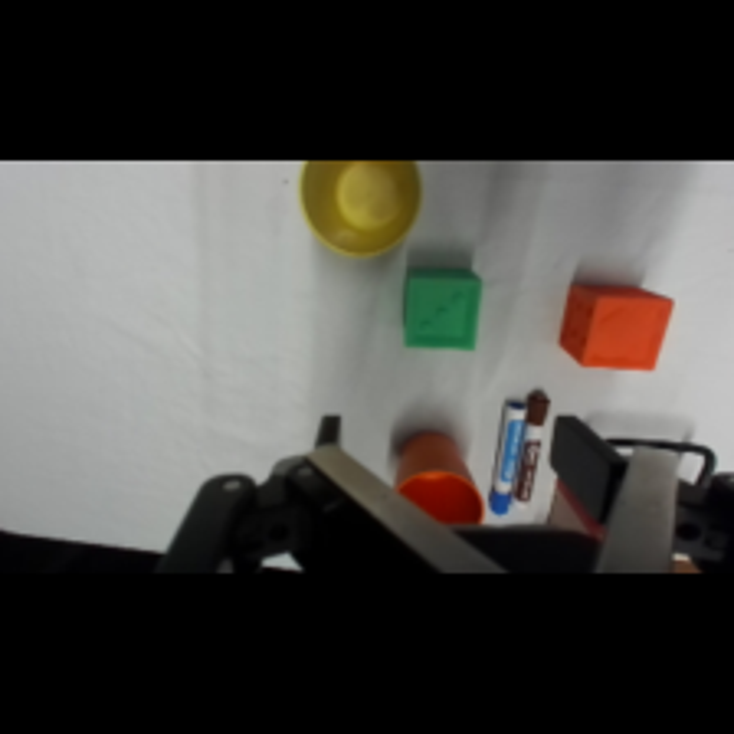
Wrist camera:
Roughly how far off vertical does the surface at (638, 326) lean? 89°
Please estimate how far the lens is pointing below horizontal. 70°
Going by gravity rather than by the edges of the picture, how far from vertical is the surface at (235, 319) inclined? 90°
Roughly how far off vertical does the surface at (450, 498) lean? 31°
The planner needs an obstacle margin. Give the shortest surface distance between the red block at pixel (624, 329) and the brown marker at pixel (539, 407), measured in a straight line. 50 mm
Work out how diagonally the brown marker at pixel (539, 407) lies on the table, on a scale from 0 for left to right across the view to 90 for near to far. 88°
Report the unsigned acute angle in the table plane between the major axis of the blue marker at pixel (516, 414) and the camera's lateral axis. 87°
